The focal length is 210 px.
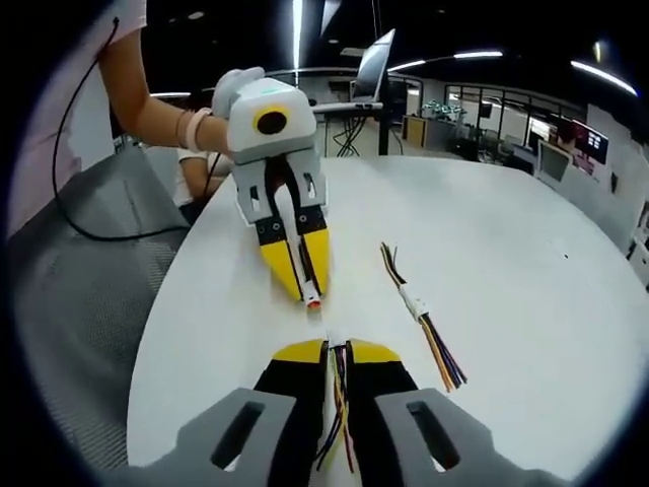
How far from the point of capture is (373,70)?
46.5cm

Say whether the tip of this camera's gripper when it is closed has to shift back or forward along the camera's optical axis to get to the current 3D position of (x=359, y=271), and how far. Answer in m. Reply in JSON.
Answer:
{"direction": "forward", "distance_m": 0.075}

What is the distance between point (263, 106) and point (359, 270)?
0.165m

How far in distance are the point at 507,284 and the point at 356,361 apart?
0.664 ft

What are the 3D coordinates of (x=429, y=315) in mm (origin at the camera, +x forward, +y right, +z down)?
(156, 79, 56)

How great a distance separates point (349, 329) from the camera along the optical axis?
153 mm

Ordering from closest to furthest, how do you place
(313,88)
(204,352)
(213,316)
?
(204,352), (213,316), (313,88)

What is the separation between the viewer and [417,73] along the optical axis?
3.996m

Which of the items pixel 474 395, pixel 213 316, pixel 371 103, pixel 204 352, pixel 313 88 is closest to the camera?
pixel 474 395

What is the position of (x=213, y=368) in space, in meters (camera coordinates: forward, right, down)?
(0.122, -0.088, 0.090)

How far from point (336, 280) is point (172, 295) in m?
0.173

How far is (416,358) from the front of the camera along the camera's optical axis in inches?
5.09

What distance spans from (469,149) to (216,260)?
5.054 m

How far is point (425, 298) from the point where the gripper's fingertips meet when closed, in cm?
8.4

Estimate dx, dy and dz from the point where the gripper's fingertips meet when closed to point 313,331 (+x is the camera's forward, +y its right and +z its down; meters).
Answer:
(0.025, -0.025, 0.008)

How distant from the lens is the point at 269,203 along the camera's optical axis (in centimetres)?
16.7

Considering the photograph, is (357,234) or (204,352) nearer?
(204,352)

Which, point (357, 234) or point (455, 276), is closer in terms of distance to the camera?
point (455, 276)

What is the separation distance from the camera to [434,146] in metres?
3.951

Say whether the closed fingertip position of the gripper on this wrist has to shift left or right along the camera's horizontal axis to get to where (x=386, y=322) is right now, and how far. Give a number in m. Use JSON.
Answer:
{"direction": "right", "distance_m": 0.031}

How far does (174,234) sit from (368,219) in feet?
0.931

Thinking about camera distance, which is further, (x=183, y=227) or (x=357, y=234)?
(x=183, y=227)

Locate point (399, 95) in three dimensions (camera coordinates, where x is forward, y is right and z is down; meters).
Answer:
(4.341, 1.727, -3.894)

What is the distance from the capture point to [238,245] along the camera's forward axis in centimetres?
24.1

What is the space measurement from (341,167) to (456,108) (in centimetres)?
534.4

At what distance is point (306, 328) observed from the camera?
0.155 metres

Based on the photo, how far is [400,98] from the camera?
4.380 metres
